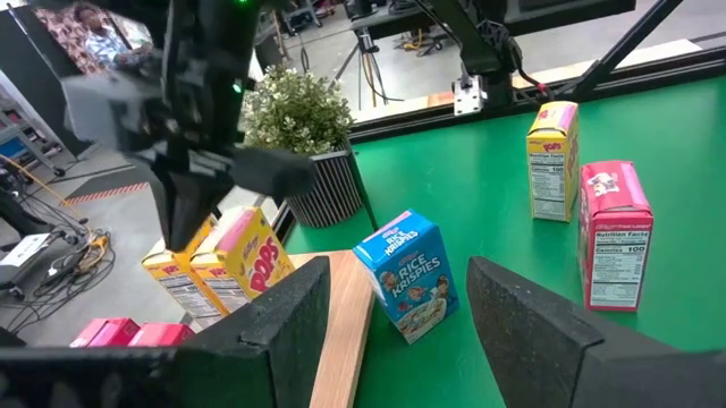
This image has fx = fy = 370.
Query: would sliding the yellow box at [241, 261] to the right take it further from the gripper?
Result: no
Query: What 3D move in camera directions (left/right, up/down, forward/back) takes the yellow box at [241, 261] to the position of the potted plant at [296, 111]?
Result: right by 2.1 cm, up by 17.6 cm, forward by 15.5 cm
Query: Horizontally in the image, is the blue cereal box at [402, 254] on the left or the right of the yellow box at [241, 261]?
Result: right
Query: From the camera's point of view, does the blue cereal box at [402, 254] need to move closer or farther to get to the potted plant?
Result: farther
